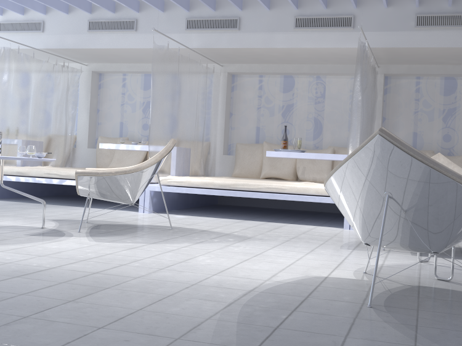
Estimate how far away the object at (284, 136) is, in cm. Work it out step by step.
Edge pixels: (285, 125), (284, 149)
Real size ≈ 28.8 cm
Size in pixels = sqrt((285 - 284)^2 + (149 - 125)^2) = 24 px
Focal length ≈ 550 px
Depth = focal length * real size / size in pixels = 550 * 28.8 / 24 = 660.0 cm
